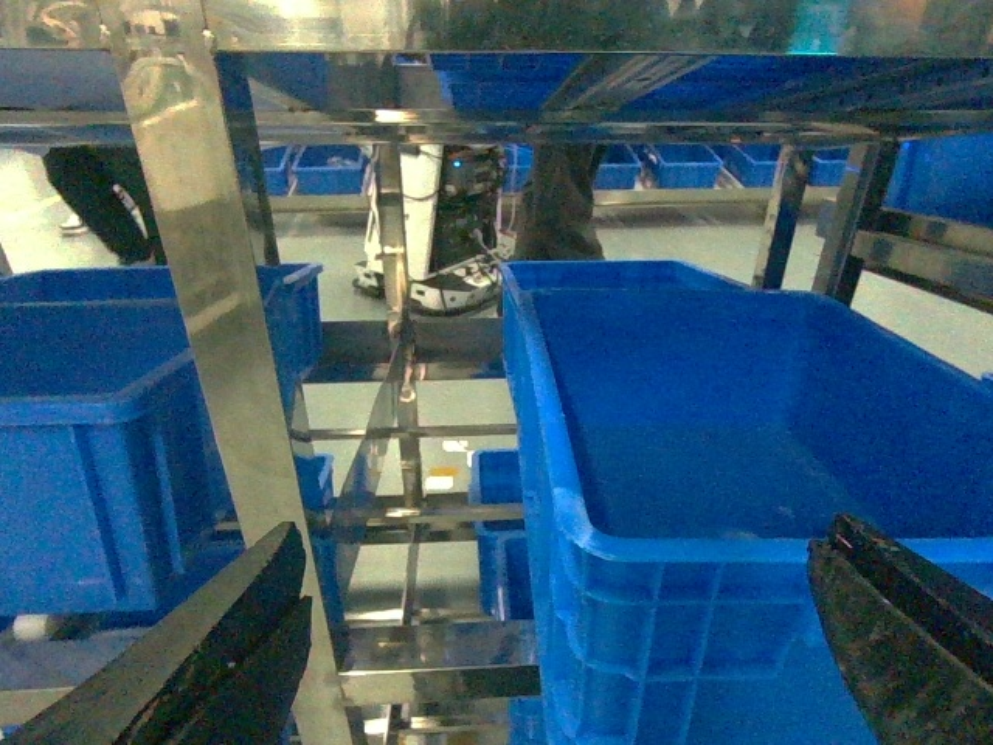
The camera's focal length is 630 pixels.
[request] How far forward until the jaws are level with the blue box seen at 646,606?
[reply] ~0.110 meters
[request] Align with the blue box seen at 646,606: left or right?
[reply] Right
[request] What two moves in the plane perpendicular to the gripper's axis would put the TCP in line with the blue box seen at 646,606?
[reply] 0.050 meters to the right / 0.149 meters down
